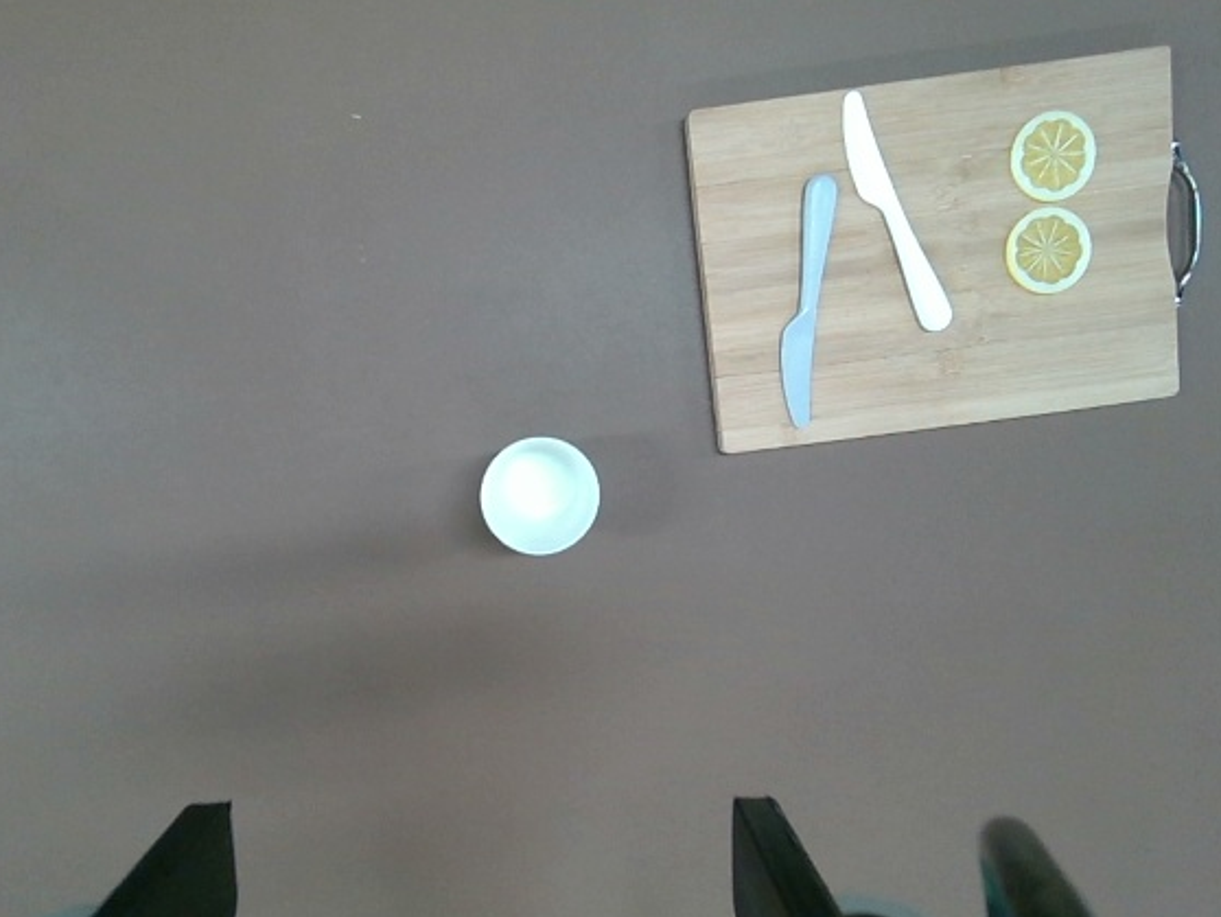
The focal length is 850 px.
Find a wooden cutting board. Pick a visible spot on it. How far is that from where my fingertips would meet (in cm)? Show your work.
Where the fingertips would meet: at (483, 813), depth ~ 16.4 cm
Wooden cutting board: at (935, 248), depth ~ 59.5 cm
Ahead = object depth - fingertip depth = 59.5 - 16.4 = 43.1 cm
Right of the fingertips ~ 29.1 cm
Down from the fingertips ~ -24.1 cm
Total distance = sqrt(ahead**2 + right**2 + down**2) = sqrt(43.1**2 + 29.1**2 + (-24.1)**2) = 57.3 cm
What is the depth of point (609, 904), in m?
0.669
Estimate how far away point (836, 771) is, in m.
0.654
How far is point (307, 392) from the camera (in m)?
0.620
